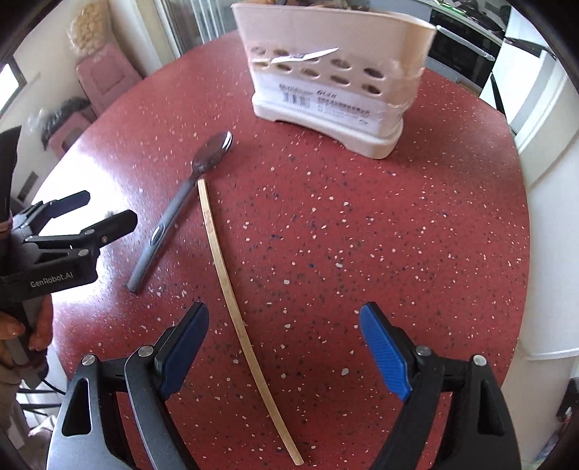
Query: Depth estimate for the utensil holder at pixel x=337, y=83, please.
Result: About 13.3 cm.
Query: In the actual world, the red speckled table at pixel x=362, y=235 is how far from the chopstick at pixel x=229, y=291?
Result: About 10.2 cm.
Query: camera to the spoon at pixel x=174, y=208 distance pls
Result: About 17.1 cm.
